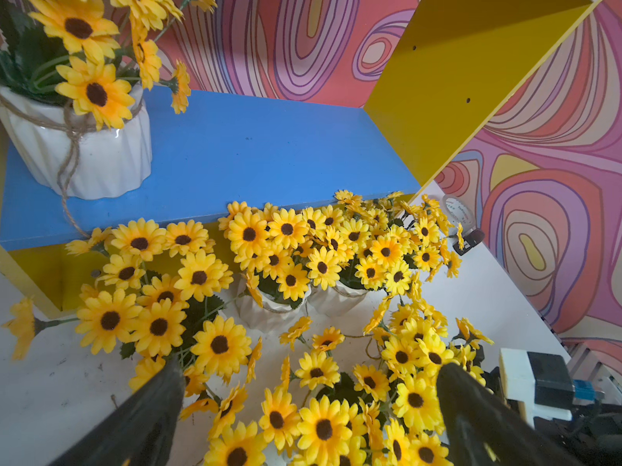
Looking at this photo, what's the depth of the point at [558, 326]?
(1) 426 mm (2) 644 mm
(2)
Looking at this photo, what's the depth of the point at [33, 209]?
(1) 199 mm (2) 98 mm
(1)
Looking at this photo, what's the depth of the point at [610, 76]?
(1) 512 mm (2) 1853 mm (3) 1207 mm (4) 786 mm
(1)
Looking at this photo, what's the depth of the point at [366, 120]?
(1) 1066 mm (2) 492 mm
(2)
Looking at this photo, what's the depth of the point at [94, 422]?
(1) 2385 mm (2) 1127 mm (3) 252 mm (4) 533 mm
(3)
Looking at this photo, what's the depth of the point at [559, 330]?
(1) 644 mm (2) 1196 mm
(1)
